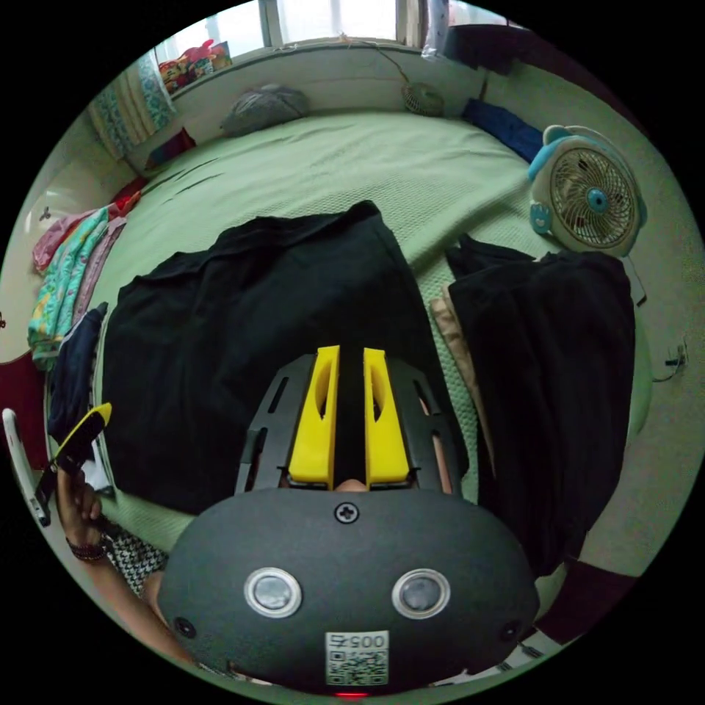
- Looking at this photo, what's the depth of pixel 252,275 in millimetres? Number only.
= 220
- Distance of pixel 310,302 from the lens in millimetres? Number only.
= 204
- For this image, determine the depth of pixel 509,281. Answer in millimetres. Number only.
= 124
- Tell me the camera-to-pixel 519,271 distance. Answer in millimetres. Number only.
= 123
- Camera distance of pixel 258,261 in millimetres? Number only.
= 223
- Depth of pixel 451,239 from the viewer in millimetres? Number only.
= 217
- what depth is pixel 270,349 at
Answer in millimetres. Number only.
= 192
